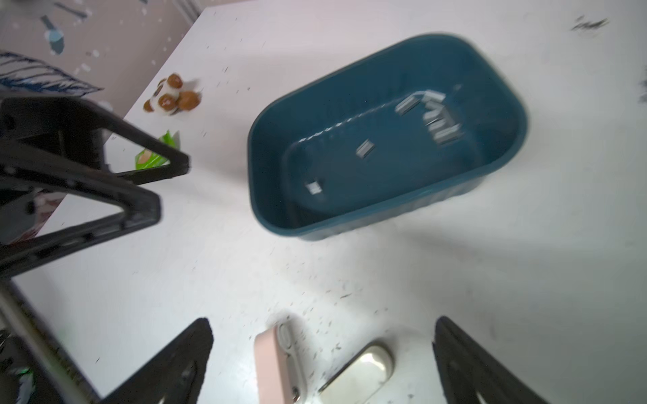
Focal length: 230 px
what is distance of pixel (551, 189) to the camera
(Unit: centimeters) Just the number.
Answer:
20.5
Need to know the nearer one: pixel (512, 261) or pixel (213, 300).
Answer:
pixel (512, 261)
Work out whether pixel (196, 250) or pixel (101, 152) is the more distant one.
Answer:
pixel (196, 250)
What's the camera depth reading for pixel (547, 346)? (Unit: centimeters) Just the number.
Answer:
16.7
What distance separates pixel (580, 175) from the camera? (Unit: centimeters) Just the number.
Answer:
20.3
